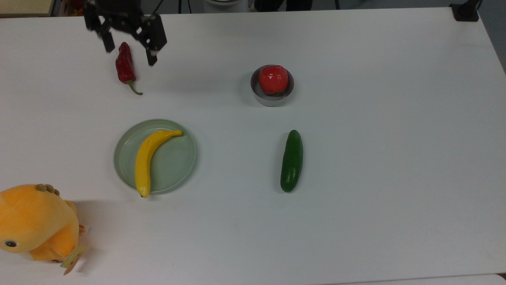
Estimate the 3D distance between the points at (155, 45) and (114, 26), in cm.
8.2
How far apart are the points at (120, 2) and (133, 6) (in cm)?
2.3
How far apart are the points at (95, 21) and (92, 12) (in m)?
0.038
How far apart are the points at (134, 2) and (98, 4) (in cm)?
5.6
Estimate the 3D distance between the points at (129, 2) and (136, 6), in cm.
1.6
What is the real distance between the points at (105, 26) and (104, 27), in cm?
0.6
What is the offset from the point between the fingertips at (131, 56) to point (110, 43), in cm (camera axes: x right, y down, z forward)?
-3.9, -2.3, -0.6
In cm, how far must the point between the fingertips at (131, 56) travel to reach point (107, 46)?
4.6
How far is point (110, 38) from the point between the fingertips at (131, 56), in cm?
5.0
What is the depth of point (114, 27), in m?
0.627
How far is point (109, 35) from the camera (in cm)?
66.7
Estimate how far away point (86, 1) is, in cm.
60.9
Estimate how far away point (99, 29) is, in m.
0.644
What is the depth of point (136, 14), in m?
0.593
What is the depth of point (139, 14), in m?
0.602
